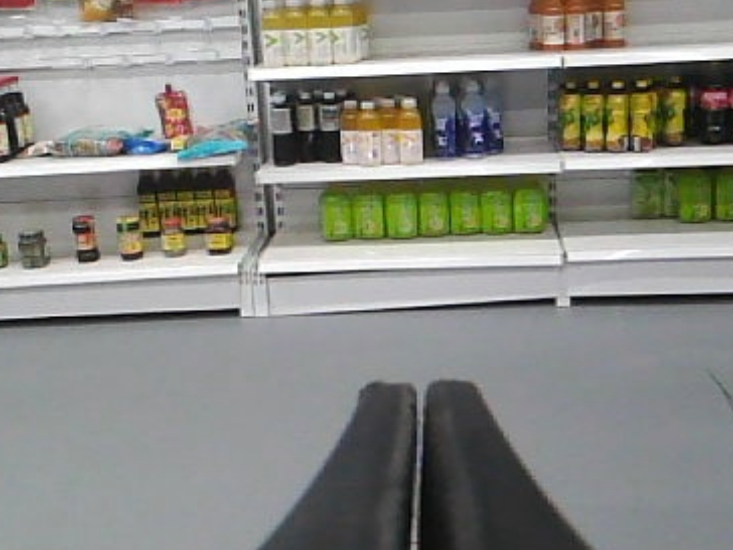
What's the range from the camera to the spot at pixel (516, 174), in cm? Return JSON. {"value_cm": 293.5}
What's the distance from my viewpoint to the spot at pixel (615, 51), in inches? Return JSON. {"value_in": 108.3}
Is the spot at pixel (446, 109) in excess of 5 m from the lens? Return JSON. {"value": false}
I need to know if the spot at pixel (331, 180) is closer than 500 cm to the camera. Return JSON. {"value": true}
